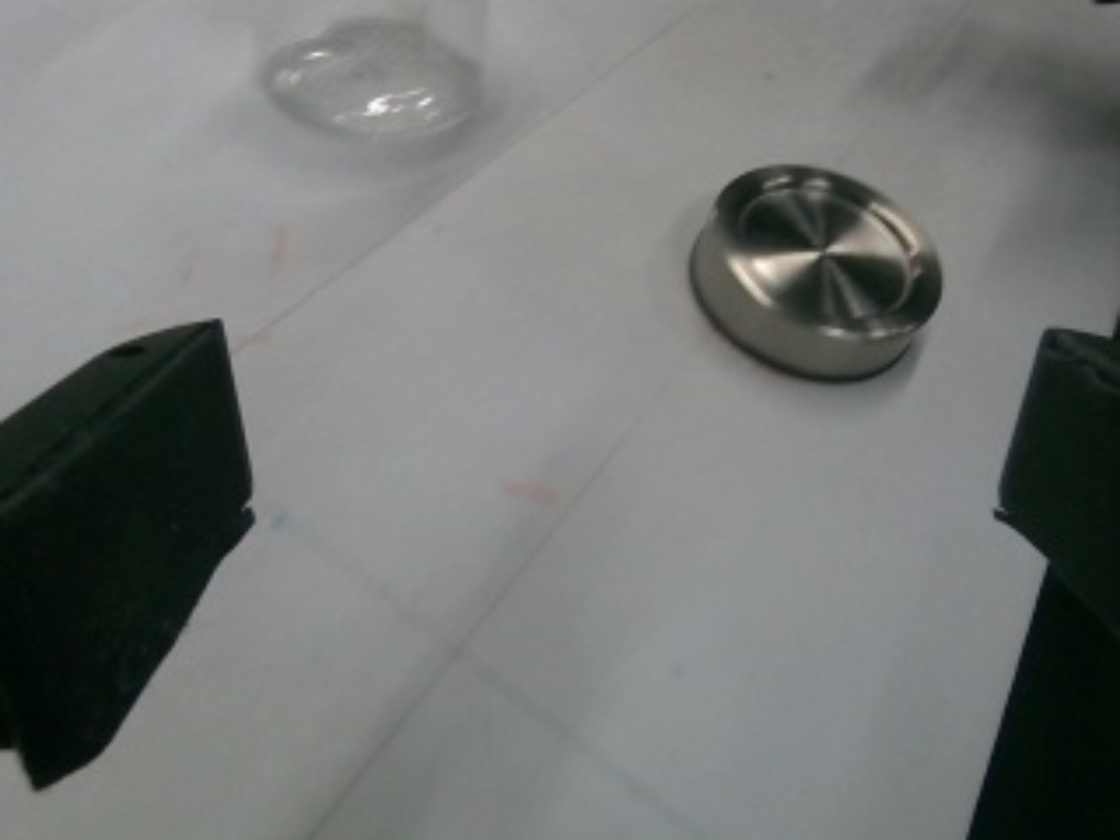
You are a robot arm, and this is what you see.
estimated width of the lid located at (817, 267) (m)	0.067
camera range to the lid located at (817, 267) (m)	0.216
